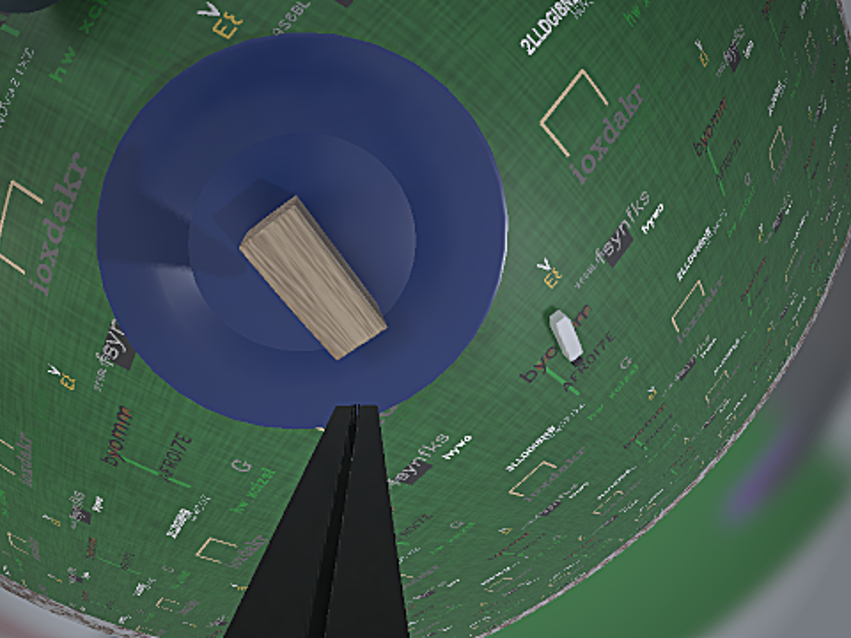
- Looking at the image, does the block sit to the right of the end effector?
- No.
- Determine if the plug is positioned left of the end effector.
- No.
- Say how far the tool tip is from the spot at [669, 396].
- 0.395 metres.
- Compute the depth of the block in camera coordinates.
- 0.154 metres.
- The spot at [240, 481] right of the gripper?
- No.
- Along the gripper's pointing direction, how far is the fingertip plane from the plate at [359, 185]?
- 0.068 metres.
